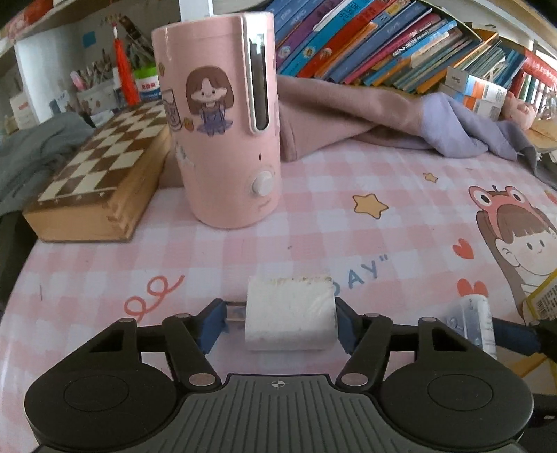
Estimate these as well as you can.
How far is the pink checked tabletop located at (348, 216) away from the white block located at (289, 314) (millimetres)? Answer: ~122 millimetres
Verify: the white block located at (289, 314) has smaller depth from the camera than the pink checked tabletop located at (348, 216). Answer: Yes
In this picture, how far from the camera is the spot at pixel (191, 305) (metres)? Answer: ~0.169 metres
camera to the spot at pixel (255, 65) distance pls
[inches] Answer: ~4.8 inches
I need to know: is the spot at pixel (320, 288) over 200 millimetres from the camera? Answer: No
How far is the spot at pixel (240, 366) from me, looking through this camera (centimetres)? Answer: ~14.2 centimetres
